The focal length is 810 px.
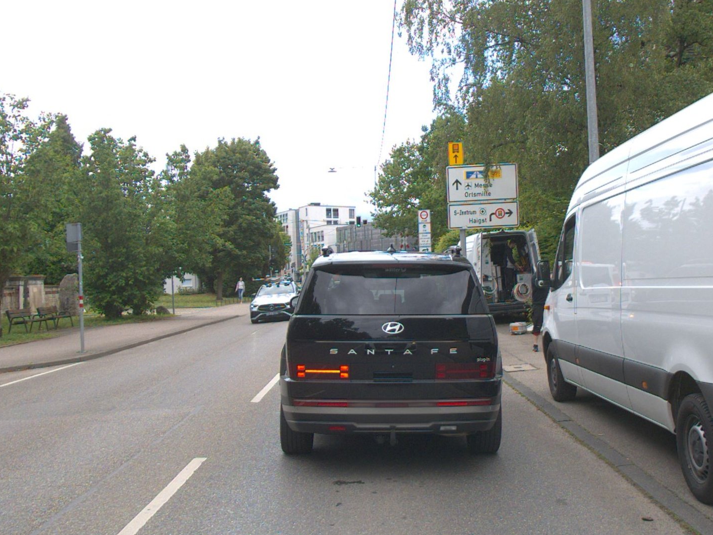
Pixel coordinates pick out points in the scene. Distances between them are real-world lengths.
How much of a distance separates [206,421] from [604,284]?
438 centimetres

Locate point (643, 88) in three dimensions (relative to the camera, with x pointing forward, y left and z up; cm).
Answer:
(1854, -670, 399)

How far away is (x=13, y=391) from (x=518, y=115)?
44.1 feet

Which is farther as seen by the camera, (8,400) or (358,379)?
(8,400)

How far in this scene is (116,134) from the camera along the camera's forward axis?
31.3 metres

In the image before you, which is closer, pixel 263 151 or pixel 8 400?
pixel 8 400

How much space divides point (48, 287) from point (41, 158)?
2890 centimetres

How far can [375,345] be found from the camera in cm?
609

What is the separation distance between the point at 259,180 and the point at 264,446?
53.4 m

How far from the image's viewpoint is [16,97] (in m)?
21.6

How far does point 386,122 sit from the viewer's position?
2586 cm

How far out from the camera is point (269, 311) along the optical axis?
29.9m

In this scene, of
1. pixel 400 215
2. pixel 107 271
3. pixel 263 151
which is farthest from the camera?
pixel 400 215

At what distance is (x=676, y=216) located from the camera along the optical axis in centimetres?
564

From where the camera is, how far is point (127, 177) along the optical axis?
1299 inches

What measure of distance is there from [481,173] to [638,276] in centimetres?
1668

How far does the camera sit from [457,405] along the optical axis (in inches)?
240

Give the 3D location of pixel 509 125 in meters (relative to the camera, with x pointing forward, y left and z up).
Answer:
(21.77, -4.17, 3.69)

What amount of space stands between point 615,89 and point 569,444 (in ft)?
43.9

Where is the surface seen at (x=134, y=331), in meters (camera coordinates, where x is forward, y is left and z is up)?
(26.96, 7.31, -2.02)

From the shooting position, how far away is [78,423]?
9070 millimetres

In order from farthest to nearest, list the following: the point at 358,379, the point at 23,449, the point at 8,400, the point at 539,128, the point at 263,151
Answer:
the point at 263,151 > the point at 539,128 > the point at 8,400 > the point at 23,449 > the point at 358,379

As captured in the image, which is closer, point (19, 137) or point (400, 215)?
point (19, 137)
